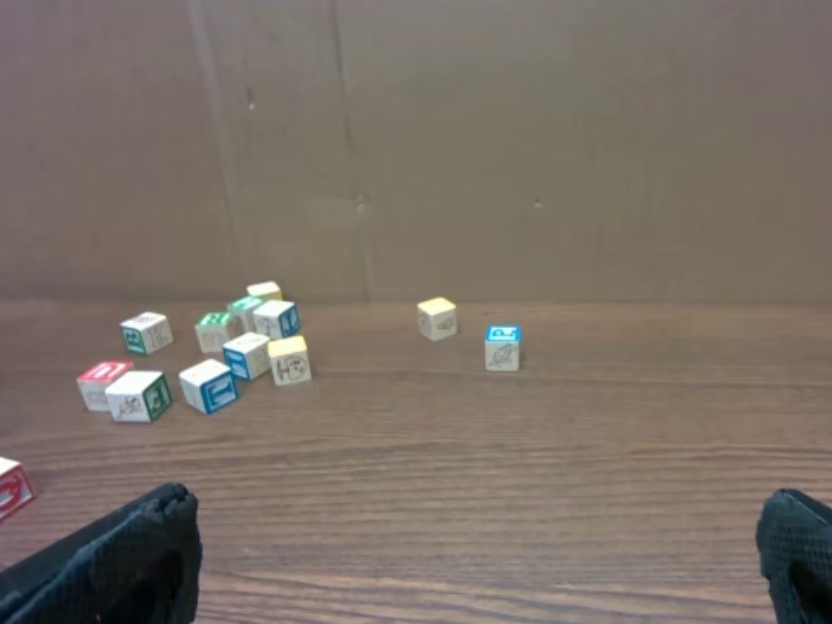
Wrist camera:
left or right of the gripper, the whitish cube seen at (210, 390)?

left

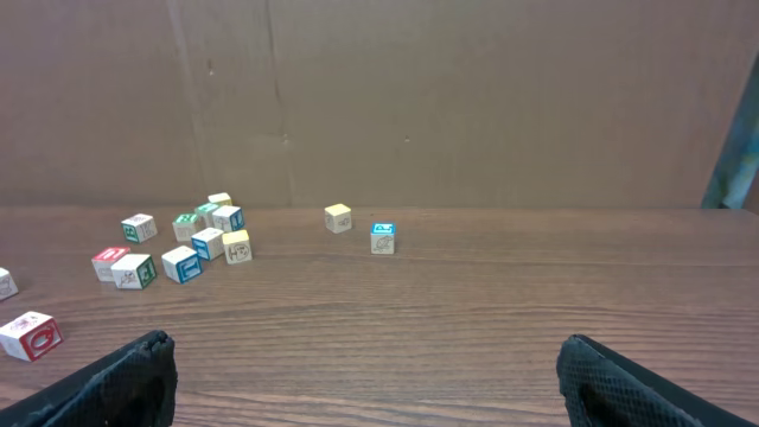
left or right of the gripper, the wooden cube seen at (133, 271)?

left

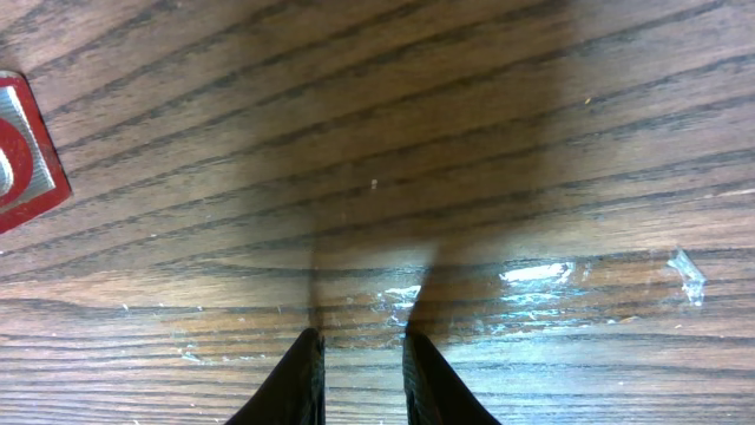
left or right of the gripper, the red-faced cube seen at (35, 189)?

left

